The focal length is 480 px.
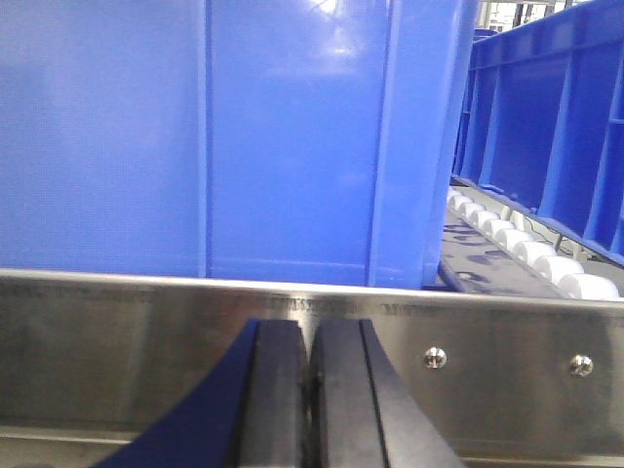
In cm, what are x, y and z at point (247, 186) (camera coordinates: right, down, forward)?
(-2.4, -1.2, 21.8)

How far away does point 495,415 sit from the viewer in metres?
0.210

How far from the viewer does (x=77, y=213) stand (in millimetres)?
218

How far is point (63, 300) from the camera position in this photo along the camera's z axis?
0.210 meters

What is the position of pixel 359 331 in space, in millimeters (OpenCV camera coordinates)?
(12, 24, 99)

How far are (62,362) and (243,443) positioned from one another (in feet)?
0.561

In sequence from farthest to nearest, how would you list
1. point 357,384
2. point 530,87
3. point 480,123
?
point 480,123 > point 530,87 > point 357,384

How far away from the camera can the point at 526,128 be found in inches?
16.95

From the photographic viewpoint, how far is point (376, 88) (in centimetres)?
20.7

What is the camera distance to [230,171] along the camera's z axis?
0.216 meters

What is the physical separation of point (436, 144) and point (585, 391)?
0.124 meters

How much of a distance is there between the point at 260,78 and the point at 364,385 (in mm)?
153

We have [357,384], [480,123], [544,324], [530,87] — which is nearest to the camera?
[357,384]

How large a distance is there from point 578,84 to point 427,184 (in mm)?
201

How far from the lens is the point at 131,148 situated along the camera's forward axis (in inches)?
8.39

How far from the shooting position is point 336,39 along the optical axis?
201 millimetres

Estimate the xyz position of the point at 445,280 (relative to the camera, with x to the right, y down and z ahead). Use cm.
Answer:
(7.1, 3.3, 23.7)

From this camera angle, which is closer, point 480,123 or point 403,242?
point 403,242

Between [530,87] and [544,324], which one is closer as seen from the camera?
[544,324]

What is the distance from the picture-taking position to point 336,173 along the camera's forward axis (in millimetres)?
217

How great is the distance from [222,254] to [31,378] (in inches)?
3.79

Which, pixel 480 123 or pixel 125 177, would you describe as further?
pixel 480 123

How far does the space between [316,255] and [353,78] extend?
0.268ft
